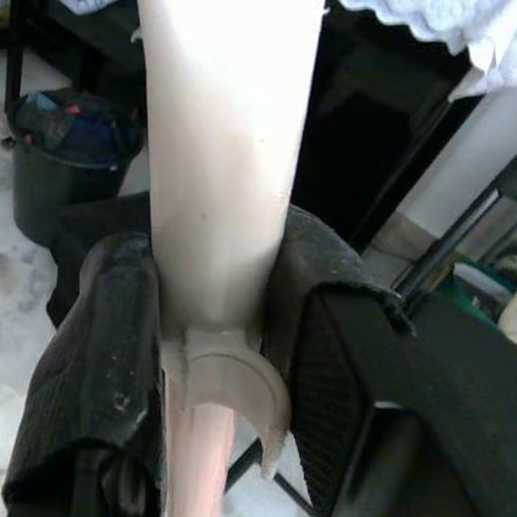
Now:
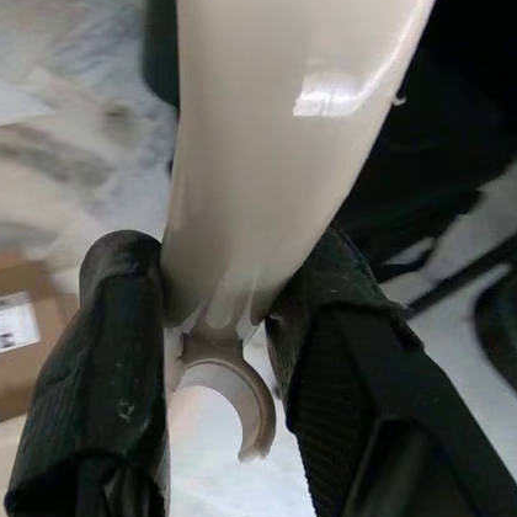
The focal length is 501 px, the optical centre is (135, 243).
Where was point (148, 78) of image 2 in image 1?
[21, 225]
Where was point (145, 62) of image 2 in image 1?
[18, 210]
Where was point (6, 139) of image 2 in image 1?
out of view
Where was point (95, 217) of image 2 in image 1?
out of view
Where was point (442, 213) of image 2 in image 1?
hidden
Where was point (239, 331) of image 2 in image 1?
on the gripper
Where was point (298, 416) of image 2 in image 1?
on the gripper
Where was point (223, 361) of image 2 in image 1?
on the gripper
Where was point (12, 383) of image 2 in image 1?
out of view
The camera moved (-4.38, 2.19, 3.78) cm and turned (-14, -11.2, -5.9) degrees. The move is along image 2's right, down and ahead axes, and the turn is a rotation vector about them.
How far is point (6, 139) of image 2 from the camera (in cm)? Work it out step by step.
In image 1: out of view, so can't triangulate
Estimated depth ≈ 97.0 cm
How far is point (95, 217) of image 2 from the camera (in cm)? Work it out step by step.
In image 1: out of view, so can't triangulate
Estimated depth ≈ 91.4 cm
